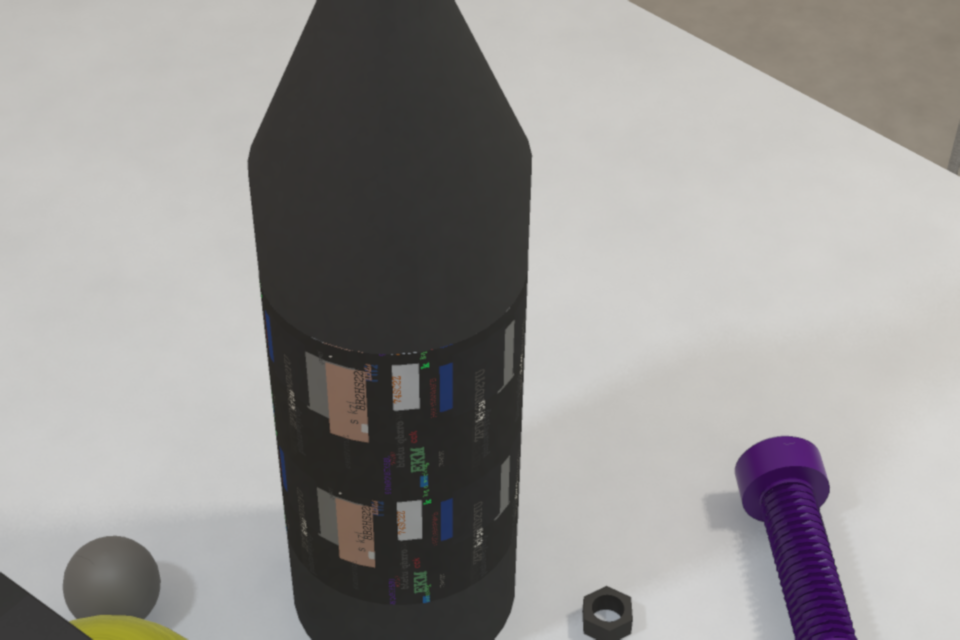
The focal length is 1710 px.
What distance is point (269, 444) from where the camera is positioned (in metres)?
0.631

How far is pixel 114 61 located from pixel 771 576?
1.329 ft

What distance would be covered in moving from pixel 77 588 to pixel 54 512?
0.062m

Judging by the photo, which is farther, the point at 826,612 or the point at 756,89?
the point at 756,89

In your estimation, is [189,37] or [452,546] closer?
[452,546]

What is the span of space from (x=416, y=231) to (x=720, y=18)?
171.9cm

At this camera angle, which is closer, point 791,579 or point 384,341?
point 384,341

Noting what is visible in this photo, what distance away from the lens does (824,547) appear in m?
0.570

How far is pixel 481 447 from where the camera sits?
0.493 m

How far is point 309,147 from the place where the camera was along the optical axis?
42.5 cm

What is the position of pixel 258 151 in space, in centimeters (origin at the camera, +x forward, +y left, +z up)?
(44.5, 5.8, 4.4)

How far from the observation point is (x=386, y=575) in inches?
20.46

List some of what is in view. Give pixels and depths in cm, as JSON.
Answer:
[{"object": "ball", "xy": [111, 579], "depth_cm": 54.9}, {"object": "bolt", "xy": [796, 532], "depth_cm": 57.2}]

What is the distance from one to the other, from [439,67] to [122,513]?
0.258 meters

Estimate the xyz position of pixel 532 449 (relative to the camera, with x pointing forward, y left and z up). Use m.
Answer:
(0.630, -0.019, -0.048)

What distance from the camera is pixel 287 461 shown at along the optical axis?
20.12 inches

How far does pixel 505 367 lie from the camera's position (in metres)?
0.481

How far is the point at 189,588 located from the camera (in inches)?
22.95
